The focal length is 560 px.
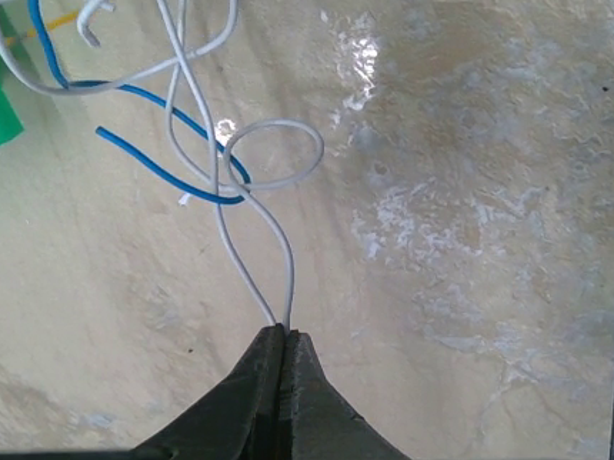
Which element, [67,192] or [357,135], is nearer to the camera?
[357,135]

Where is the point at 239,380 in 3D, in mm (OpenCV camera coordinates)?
(-13, 28, 104)

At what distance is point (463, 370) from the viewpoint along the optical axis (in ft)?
0.695

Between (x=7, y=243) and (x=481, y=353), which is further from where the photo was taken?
(x=7, y=243)

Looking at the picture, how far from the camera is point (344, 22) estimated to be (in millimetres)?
153

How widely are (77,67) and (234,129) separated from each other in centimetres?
5.6

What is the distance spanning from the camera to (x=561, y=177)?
0.524 feet

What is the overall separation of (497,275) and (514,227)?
0.76 inches

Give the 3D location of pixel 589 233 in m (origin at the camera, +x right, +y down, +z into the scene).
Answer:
(0.086, 0.001, 0.167)

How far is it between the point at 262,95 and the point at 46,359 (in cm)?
19.8

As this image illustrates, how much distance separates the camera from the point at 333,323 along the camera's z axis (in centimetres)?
21.6

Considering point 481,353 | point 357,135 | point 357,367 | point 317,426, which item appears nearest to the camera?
point 317,426

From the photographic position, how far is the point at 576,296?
0.180 meters

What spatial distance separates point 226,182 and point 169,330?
0.289ft

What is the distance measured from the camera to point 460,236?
18.0cm

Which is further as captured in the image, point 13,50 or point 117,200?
point 117,200

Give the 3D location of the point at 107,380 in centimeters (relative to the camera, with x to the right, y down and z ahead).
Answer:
(-10.1, 7.7, 28.1)

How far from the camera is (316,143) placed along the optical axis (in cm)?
17.6

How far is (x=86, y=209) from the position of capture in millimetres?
218

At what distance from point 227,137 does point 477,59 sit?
0.081m

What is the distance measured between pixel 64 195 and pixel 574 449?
0.743ft

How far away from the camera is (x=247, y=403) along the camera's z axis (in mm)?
93

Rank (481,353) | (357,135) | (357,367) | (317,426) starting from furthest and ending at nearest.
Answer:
(357,367), (481,353), (357,135), (317,426)
